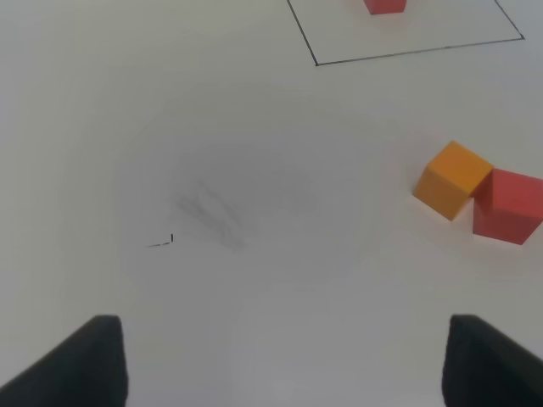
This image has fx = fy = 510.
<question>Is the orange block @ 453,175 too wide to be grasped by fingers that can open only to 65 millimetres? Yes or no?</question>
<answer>no</answer>
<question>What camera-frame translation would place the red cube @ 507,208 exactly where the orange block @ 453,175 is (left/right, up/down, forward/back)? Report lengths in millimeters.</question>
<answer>left 36 millimetres, then up 24 millimetres, then forward 8 millimetres</answer>
